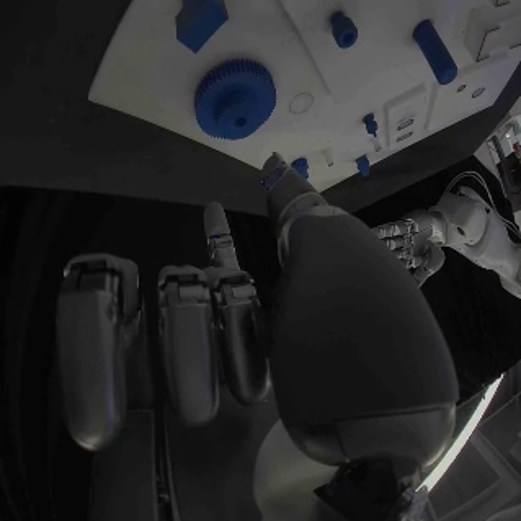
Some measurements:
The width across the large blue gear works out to 2.3 inches.
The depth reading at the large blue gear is 5.2 inches.
